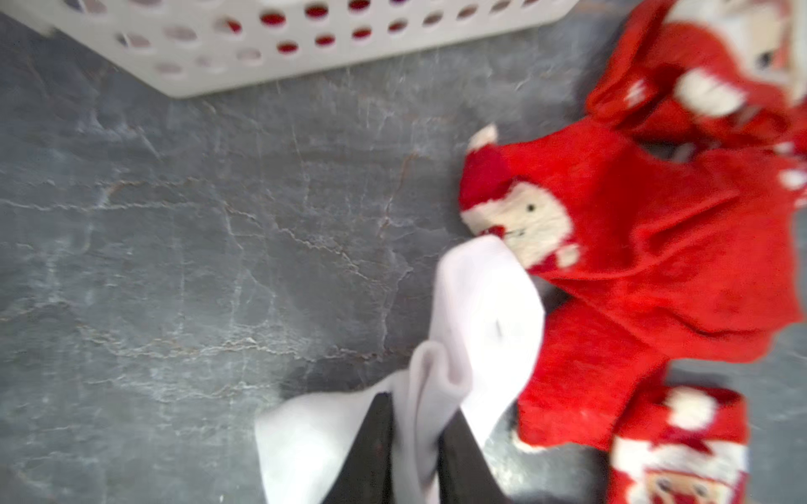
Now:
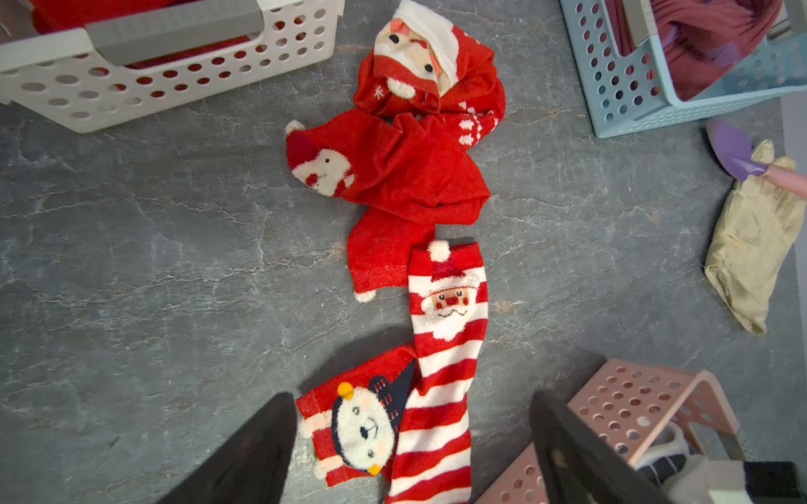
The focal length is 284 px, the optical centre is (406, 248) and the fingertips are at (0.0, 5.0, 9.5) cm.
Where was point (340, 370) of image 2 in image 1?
out of view
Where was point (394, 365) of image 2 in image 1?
out of view
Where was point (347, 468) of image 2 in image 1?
out of view
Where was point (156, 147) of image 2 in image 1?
[269, 134]
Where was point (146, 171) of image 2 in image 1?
[248, 171]
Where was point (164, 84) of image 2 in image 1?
[302, 31]
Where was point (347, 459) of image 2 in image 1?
out of view
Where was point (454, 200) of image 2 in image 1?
[749, 327]
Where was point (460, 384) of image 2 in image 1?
out of view
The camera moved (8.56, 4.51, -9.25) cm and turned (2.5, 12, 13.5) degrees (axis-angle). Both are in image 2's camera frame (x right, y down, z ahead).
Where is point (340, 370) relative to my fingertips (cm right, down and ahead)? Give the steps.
In image 1: out of view, so can't triangulate
Estimated depth ≈ 23.7 cm
Right of the camera ≈ -5.5 cm
Down from the camera ≈ 9.6 cm
From the fingertips = (right, down, depth) - fingertips = (-5.5, 9.6, 23.7) - (0.0, 5.0, 9.5) = (-5.5, 4.6, 14.2) cm
Between the fingers? no
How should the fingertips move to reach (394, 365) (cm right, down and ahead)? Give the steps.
In image 1: out of view, so can't triangulate
Estimated depth ≈ 23.5 cm
Right of the camera ≈ -1.0 cm
Down from the camera ≈ 9.1 cm
From the fingertips = (right, down, depth) - fingertips = (-1.0, 9.1, 23.5) - (0.0, 5.0, 9.5) = (-1.0, 4.1, 14.0) cm
Between the fingers? no
